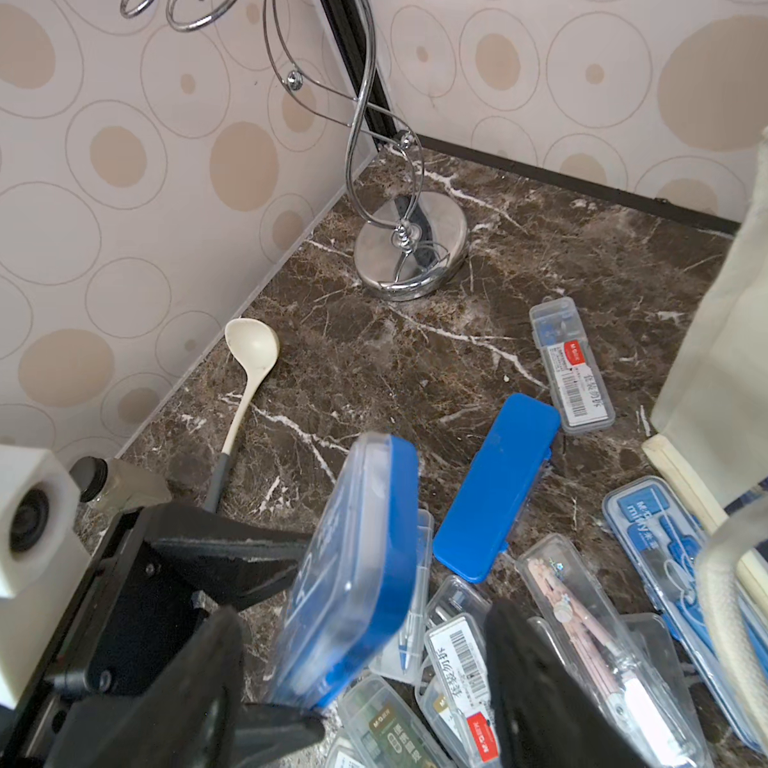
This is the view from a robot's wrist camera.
### Which is the closer of the two, the blue-lidded case at x=352, y=587 or the blue case at x=506, y=465?
the blue-lidded case

### Please compute the straight-line distance between the blue case at x=506, y=465 and the blue-lidded case at x=352, y=587. I need it in cm.
31.2 centimetres

